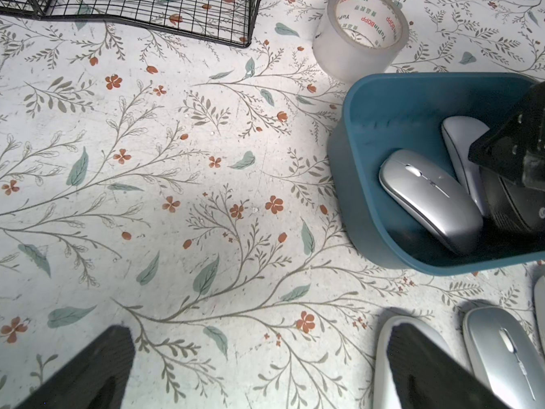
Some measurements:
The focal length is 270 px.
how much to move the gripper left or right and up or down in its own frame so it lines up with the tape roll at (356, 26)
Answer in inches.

right 5.0 in; up 3.8 in

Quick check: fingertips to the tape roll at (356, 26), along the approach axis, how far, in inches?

roughly 13.0 in

